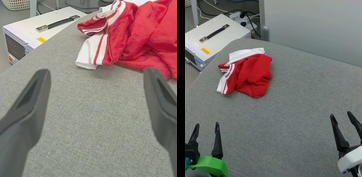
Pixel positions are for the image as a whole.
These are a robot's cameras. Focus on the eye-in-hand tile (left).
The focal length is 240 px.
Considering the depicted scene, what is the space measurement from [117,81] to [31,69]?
12.6 centimetres

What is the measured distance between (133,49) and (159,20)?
0.211 ft

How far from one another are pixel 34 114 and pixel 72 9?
93.4 centimetres

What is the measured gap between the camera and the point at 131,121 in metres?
0.25

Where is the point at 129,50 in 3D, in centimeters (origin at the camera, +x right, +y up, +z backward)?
(5.4, 5.1, -30.8)

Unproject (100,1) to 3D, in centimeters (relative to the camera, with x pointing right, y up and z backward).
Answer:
(7.7, 56.0, -145.9)

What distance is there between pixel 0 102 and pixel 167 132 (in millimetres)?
240

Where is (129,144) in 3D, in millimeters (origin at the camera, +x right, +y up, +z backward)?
(39, -53, -234)

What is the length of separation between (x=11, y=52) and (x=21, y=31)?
98 mm

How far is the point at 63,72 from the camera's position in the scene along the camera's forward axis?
32.1 cm

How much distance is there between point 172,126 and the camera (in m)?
0.08

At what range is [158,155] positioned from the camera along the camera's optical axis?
0.23m

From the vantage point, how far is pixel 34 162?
22.7 centimetres

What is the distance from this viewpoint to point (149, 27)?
0.31m

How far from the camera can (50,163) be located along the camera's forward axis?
227mm

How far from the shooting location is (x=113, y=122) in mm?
253

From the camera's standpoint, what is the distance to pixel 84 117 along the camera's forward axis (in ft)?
0.85

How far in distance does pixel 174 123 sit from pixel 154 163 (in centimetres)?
15.3
